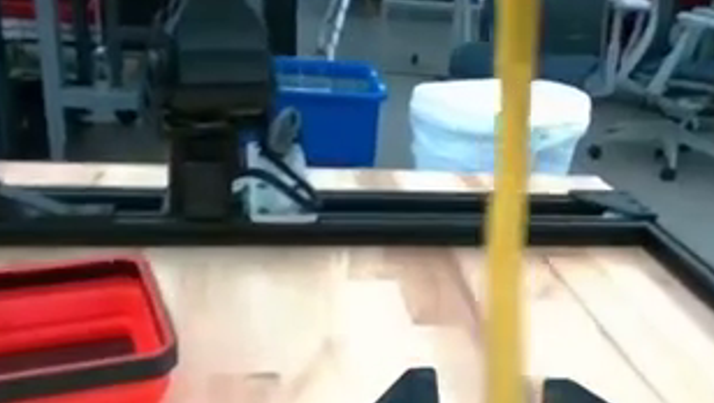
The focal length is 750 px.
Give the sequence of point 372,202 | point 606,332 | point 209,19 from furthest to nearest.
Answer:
point 372,202
point 209,19
point 606,332

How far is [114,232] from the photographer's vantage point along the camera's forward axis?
0.561m

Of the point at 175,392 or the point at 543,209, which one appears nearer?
the point at 175,392

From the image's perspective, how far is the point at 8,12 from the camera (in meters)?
2.599

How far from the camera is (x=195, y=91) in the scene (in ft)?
1.722

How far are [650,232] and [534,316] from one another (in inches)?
7.16

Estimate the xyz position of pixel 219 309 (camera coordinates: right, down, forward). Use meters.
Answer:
(-0.088, 0.071, 0.491)

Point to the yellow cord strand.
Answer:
(508, 204)

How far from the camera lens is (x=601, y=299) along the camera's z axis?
530mm

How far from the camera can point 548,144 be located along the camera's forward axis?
1.711 meters

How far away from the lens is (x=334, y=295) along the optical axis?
0.517 meters

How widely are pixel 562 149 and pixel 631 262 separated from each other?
120.8 cm

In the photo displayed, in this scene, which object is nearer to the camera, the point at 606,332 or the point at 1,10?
the point at 606,332

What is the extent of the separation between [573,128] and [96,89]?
1768 millimetres

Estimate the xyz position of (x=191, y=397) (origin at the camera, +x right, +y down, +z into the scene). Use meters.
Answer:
(-0.087, 0.105, 0.401)

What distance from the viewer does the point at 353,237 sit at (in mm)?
592

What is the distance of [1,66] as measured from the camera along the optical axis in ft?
7.894

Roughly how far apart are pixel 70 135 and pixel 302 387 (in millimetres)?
2616
